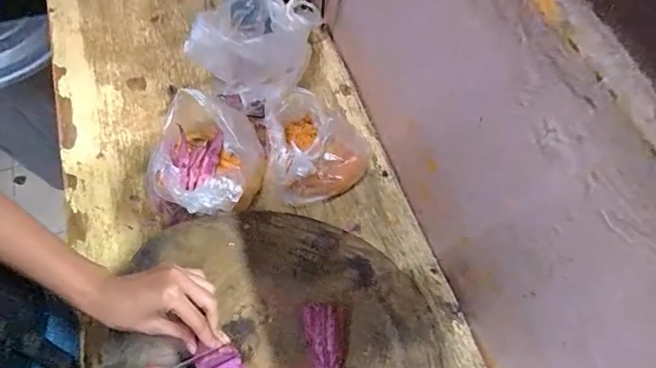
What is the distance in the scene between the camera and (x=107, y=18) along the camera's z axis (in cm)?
69.5

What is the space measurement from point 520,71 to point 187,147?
39.5 cm

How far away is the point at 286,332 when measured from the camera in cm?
43.3

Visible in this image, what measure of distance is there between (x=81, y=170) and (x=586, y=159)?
0.577 meters

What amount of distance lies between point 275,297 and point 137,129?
0.335 meters

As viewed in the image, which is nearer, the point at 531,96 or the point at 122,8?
the point at 531,96

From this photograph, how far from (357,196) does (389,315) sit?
179 mm

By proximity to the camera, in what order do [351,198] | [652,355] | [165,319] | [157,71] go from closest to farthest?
[652,355], [165,319], [351,198], [157,71]

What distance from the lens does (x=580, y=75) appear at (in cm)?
26.3

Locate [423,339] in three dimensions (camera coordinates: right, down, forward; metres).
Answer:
(0.100, 0.165, 0.436)

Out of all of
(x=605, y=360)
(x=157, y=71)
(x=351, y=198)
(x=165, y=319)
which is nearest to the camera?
(x=605, y=360)

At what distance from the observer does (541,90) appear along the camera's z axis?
11.82 inches

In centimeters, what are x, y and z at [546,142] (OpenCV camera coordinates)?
(15.5, -2.8, 30.9)

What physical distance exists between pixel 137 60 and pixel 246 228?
1.236 ft

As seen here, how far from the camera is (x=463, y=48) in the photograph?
399 millimetres

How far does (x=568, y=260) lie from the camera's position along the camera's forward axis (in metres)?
0.318

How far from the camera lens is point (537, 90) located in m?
0.306

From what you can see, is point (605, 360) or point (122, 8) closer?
point (605, 360)

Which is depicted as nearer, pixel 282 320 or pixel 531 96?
pixel 531 96

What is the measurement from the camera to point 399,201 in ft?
1.891

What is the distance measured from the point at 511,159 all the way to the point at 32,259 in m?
0.419

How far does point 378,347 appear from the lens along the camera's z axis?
1.414ft

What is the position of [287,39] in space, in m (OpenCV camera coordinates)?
(-0.059, -0.201, 0.596)
